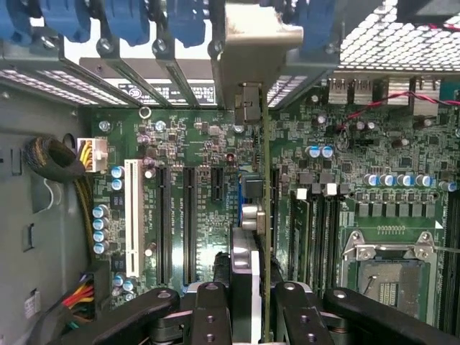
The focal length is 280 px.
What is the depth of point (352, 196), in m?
0.216
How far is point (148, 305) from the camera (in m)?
0.091
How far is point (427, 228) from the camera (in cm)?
21.9
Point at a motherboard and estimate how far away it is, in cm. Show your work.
Pixel: (361, 188)
Edges: (94, 193), (452, 214)
Apparent span = sqrt((452 - 94)**2 + (214 - 193)**2) = 359 px
Actual span ~ 27.5 cm
Depth = focal length * actual span / apparent span = 280 * 27.5 / 359 = 21.4 cm
